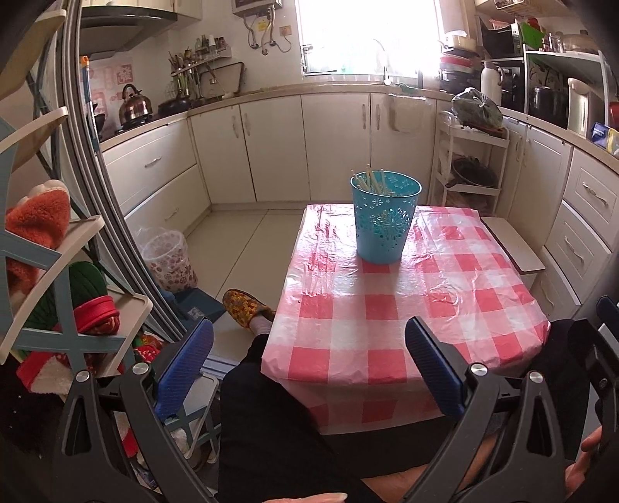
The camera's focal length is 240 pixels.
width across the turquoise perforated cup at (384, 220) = 11.4 cm
